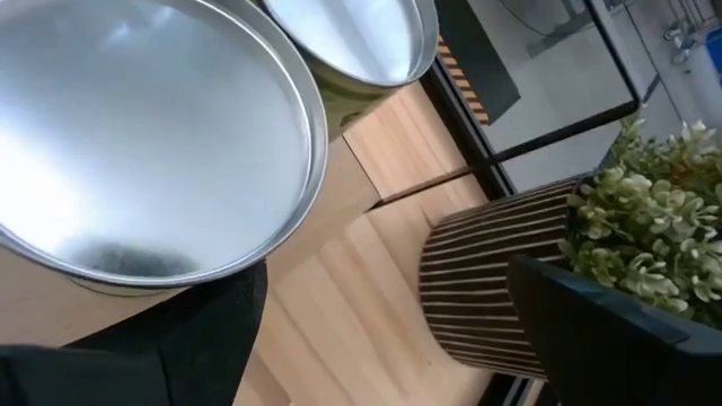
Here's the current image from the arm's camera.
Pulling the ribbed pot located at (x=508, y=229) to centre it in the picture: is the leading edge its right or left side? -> Left
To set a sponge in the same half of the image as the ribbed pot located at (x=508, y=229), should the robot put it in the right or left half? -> Right
